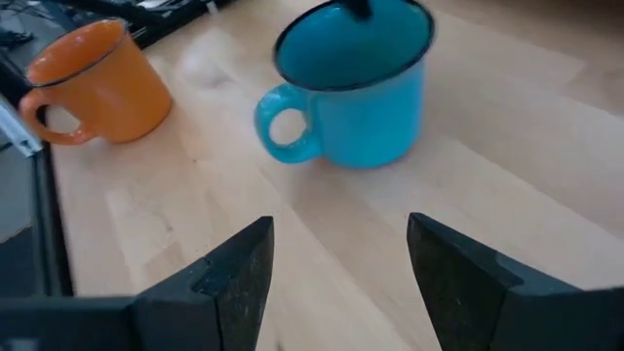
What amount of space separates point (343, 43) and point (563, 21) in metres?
0.240

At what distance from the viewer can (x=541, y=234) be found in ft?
0.672

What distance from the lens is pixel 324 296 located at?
8.47 inches

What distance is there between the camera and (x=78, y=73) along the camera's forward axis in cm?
28.7

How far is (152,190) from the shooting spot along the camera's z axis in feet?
1.028

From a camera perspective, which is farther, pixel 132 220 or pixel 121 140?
pixel 121 140

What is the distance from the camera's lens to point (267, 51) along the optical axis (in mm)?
408

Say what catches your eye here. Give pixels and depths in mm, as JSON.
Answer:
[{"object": "teal mug", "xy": [356, 93], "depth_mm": 193}]

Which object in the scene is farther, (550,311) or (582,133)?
(582,133)

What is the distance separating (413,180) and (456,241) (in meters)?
0.172

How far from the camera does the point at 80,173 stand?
1.179 ft

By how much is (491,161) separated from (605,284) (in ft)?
0.332

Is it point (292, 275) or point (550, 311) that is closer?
point (550, 311)

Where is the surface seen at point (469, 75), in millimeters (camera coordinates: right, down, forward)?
(151, -96, 301)

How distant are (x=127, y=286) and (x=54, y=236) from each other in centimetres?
11.7

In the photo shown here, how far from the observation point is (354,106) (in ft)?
0.667

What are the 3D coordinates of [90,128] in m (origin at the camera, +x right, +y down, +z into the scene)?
(-0.242, -0.052, 0.344)

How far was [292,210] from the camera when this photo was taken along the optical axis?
261mm
